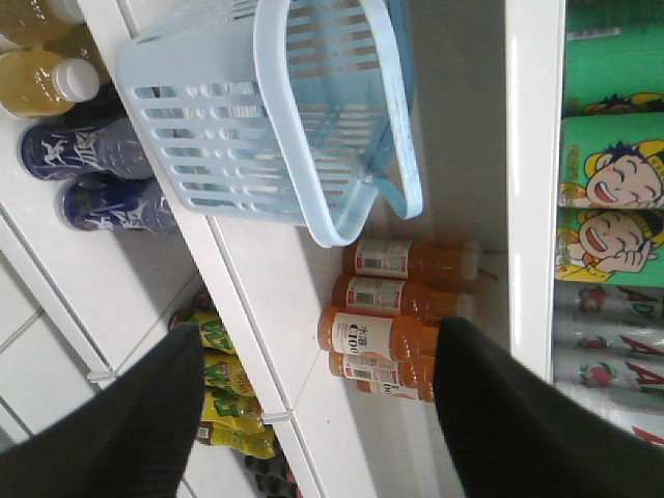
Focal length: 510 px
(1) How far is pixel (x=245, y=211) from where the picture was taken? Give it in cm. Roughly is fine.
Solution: ~41 centimeters
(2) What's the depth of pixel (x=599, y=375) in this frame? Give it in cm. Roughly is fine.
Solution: ~53 centimeters
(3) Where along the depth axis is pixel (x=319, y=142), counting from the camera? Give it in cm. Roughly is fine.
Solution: ~54 centimeters
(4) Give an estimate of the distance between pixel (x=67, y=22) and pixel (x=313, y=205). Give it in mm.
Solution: ~346 millimeters
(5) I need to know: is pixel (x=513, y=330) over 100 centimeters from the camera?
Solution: No
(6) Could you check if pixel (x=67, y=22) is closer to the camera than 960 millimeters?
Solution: Yes
